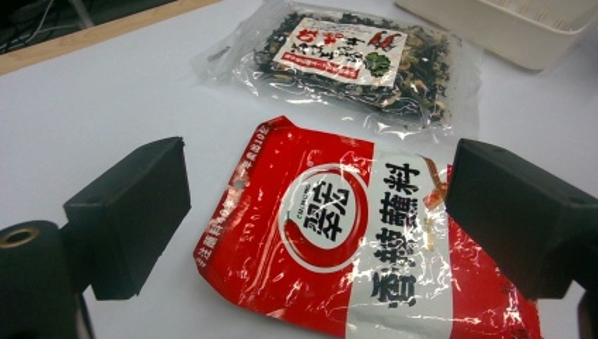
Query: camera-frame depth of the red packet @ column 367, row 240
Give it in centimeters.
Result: The camera is 21.0 cm from the red packet @ column 367, row 240.
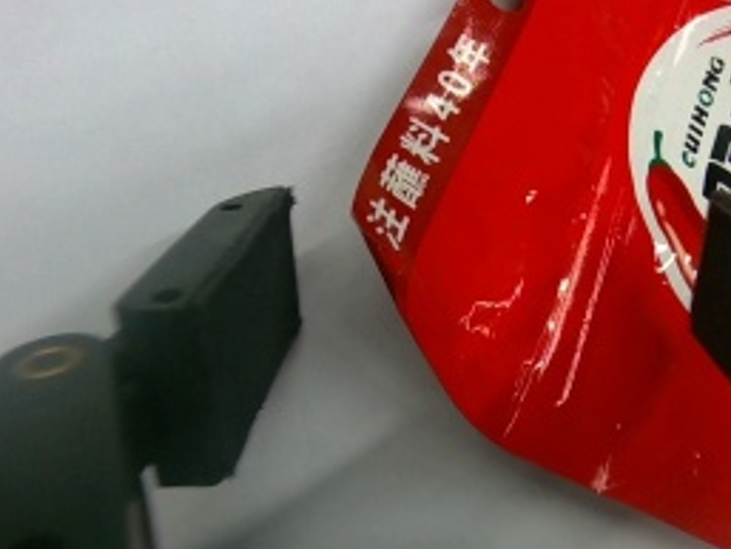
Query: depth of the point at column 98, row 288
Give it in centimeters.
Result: The camera is 10.4 cm from the point at column 98, row 288.
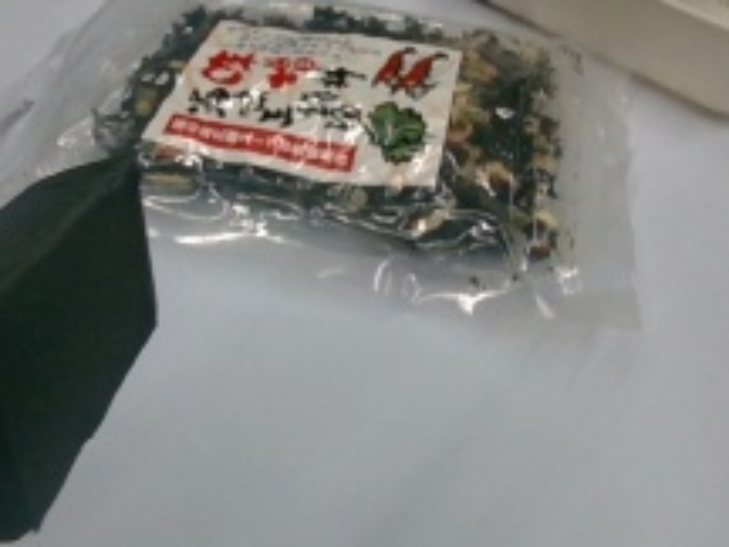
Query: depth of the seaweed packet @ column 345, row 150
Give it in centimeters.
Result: The camera is 29.7 cm from the seaweed packet @ column 345, row 150.
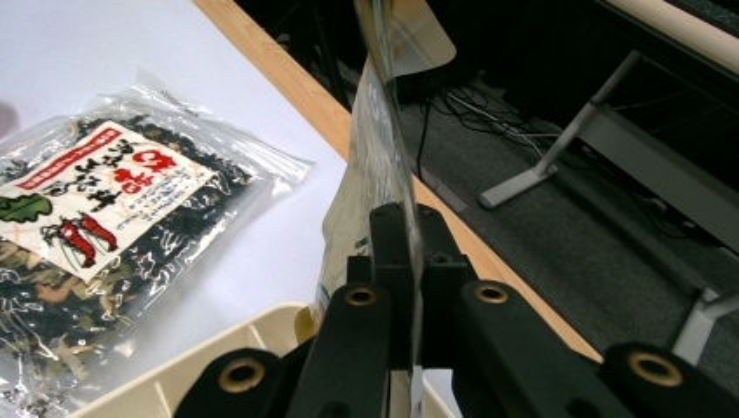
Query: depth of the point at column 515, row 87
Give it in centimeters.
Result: The camera is 190.5 cm from the point at column 515, row 87.
